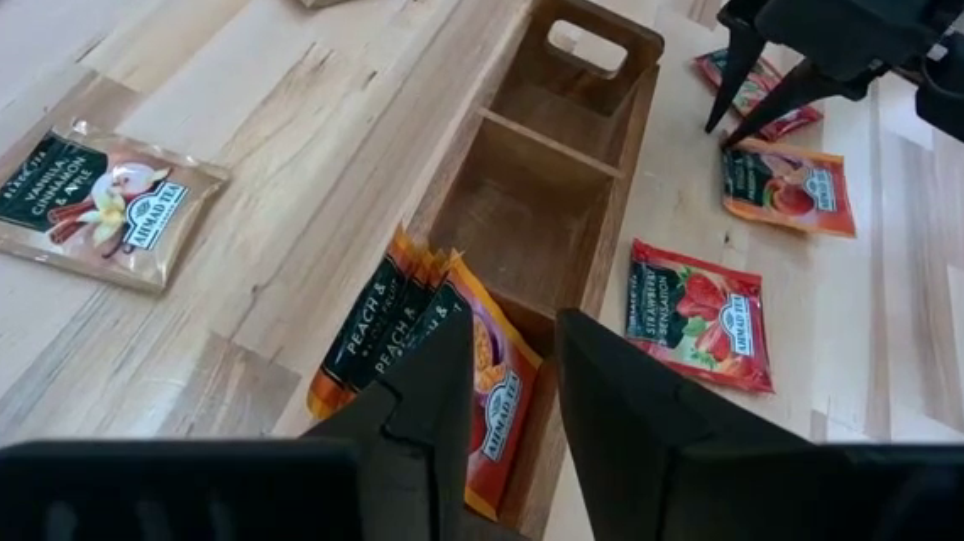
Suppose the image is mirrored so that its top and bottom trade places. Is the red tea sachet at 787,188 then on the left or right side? right
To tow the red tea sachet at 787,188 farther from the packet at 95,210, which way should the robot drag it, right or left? right
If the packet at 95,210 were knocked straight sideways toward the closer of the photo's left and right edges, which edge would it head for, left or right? left
